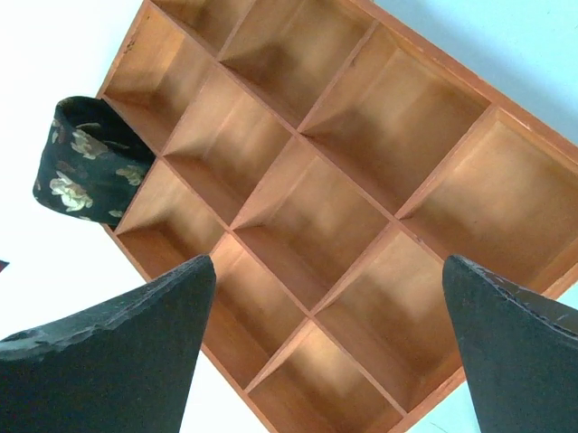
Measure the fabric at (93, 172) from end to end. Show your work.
Real span: about 9.0 cm
Opposite edges: (80, 218), (112, 109)
Span in pixels = sqrt((112 - 80)^2 + (218 - 109)^2) = 114 px
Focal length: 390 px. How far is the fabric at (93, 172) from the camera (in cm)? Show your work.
Depth = focal length * real span / span in pixels = 390 * 9.0 / 114 = 30.8 cm
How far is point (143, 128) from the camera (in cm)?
31.3
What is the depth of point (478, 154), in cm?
25.0
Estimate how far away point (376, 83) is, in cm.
27.3
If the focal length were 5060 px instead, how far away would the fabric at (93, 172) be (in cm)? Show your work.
Depth = focal length * real span / span in pixels = 5060 * 9.0 / 114 = 399.5 cm
